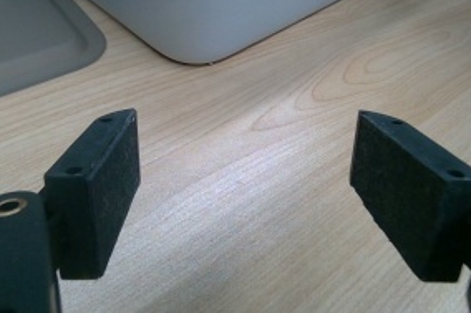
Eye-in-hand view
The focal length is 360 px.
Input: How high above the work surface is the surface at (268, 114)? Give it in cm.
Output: approx. 0.0 cm
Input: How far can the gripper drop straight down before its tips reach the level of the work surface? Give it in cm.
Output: approx. 4.7 cm
